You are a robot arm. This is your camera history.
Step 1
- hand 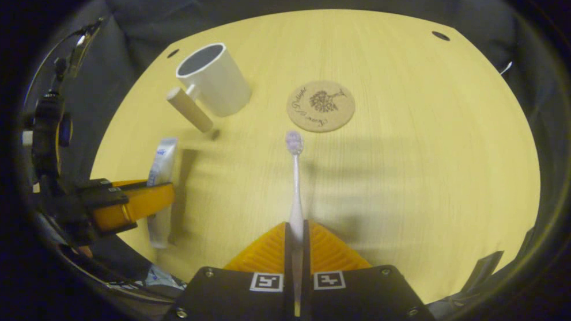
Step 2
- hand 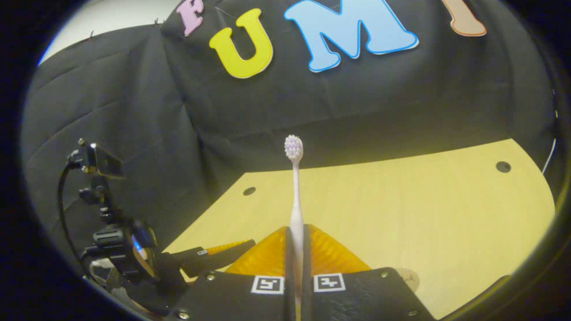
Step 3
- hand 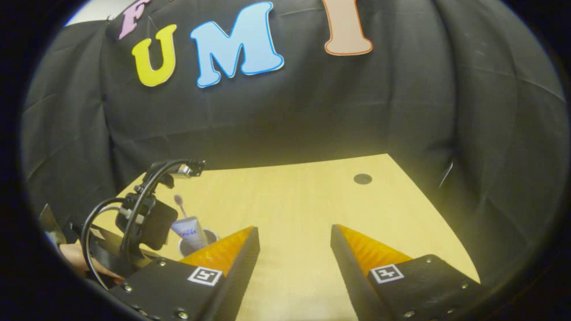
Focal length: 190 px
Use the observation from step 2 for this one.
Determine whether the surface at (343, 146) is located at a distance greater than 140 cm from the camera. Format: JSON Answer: {"value": false}
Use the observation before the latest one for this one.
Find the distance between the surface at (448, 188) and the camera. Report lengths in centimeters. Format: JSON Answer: {"value_cm": 30.8}
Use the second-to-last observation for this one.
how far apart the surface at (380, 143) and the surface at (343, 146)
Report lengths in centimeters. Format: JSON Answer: {"value_cm": 13.7}
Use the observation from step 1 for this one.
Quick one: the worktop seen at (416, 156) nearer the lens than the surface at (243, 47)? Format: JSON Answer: {"value": true}
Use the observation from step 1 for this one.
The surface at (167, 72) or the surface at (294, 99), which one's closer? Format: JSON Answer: {"value": "surface at (294, 99)"}
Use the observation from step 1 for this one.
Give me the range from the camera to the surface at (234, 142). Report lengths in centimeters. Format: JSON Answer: {"value_cm": 24.0}
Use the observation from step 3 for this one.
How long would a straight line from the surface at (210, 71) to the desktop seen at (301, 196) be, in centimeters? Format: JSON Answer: {"value_cm": 56.4}
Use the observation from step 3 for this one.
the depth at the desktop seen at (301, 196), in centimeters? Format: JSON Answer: {"value_cm": 48.5}
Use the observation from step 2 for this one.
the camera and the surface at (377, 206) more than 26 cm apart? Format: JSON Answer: {"value": true}
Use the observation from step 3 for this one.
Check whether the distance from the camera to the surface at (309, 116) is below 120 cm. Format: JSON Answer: {"value": true}
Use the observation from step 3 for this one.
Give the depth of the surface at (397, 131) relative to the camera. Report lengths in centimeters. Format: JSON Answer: {"value_cm": 52.1}
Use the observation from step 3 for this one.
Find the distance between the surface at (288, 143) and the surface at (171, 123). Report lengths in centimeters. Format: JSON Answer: {"value_cm": 52.1}
